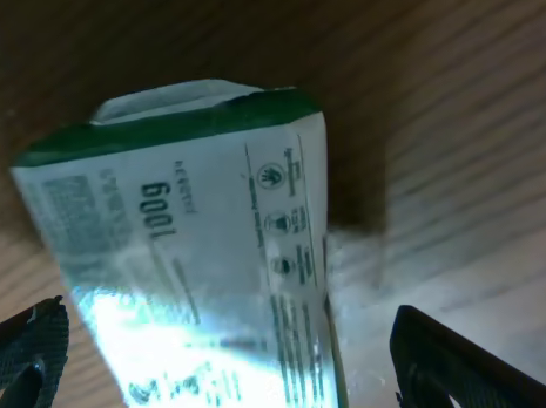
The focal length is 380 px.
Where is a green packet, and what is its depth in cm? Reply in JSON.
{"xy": [173, 189], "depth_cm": 6.6}
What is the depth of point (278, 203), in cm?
6.6
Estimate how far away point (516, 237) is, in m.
0.097
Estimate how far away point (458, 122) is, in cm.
8.6
